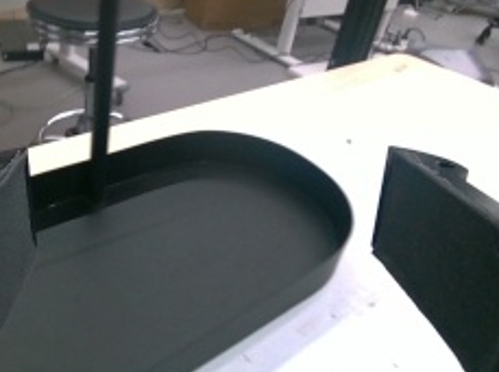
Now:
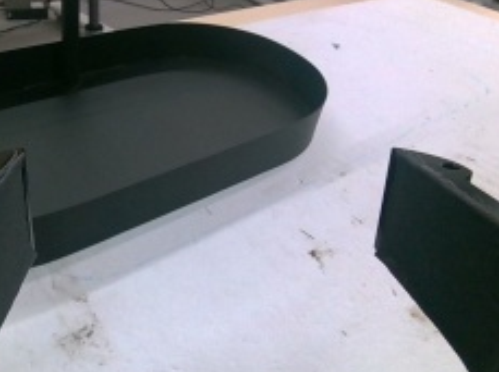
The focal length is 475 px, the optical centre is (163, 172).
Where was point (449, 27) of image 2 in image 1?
[454, 113]
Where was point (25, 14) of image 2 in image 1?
[21, 55]
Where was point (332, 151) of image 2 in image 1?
[358, 275]
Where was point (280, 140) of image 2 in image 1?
[313, 278]
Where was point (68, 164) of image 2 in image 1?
[102, 302]
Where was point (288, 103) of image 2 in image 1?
[313, 220]
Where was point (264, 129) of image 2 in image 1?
[291, 250]
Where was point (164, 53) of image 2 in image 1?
[186, 160]
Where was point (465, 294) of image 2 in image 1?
on the gripper
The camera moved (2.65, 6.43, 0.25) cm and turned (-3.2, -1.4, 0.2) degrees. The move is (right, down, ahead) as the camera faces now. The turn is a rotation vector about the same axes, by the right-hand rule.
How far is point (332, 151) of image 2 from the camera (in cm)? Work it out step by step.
Match in image 1: (358, 275)
Lens distortion: small
Without the rotation = (358, 275) rotated by (3.2, 1.4, -0.2) degrees = (370, 248)
Parallax in y = 248 - 151 = 97 px
Pixels from centre = 248 - 172 = 76 px
Depth = (focal length * move down - pixels from centre * move ahead) / parallax = (475 * 6.43 - 76 * 0.25) / 97 = (3054.25 - 19) / 97 = 3035.25 / 97 = 31.3 cm
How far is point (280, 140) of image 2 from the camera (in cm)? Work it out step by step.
Match in image 1: (313, 278)
Lens distortion: small
Without the rotation = (313, 278) rotated by (3.2, 1.4, -0.2) degrees = (324, 251)
Parallax in y = 251 - 140 = 111 px
Pixels from centre = 251 - 172 = 79 px
Depth = (focal length * move down - pixels from centre * move ahead) / parallax = (475 * 6.43 - 79 * 0.25) / 111 = (3054.25 - 19.75) / 111 = 3034.5 / 111 = 27.3 cm
